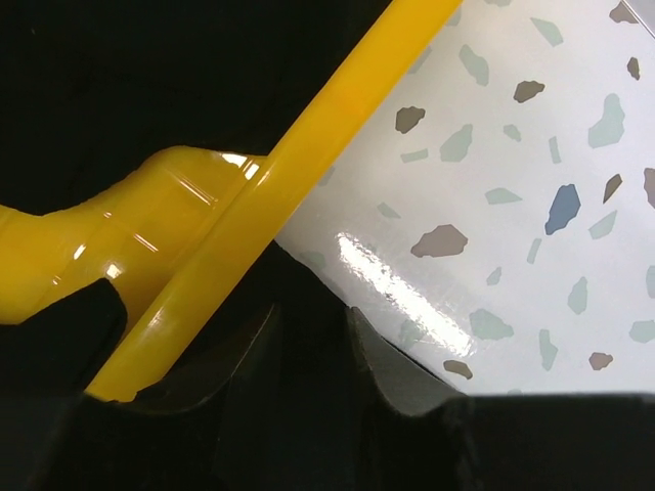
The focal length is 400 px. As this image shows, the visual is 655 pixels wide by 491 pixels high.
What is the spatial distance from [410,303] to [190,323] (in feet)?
0.308

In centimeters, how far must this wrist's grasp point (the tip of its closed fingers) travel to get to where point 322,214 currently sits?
3.8

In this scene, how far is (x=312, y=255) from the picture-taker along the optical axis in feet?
0.498

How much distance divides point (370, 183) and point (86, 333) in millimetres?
103

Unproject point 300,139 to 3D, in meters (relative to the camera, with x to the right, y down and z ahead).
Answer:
(-0.007, -0.023, 0.085)

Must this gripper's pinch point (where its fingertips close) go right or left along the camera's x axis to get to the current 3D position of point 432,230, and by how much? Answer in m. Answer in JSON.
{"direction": "right", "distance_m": 0.046}

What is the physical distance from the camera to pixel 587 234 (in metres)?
0.164

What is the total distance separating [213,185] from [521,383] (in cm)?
14.9

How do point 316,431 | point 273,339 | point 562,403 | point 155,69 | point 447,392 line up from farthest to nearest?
point 316,431 > point 273,339 > point 155,69 > point 447,392 > point 562,403

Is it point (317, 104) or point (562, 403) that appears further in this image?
point (317, 104)

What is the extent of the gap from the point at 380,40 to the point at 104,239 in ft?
0.378

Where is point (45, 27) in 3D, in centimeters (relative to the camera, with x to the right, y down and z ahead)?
(-7.0, -5.3, 9.5)

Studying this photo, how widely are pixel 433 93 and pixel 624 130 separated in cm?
8.2

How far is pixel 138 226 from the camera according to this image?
0.142 meters

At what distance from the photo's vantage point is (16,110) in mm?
110

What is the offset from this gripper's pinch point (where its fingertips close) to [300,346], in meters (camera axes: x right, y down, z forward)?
(-0.005, 0.012, 0.003)

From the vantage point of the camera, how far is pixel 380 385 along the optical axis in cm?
7.8

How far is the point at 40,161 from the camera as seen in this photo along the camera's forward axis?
0.117m

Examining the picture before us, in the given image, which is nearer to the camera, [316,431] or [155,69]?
[155,69]

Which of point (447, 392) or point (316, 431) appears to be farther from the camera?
point (316, 431)

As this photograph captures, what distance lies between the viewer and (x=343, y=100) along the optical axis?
0.085 m

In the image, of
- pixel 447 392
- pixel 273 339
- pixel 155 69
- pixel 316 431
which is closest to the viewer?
pixel 447 392

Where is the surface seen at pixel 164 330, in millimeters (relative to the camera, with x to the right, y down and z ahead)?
(-37, 18, 88)

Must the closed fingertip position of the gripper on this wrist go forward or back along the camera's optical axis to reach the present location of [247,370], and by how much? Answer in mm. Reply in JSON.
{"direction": "back", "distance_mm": 60}

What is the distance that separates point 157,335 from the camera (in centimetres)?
8.7

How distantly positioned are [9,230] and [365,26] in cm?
13.6

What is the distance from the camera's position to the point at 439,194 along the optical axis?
0.507 feet
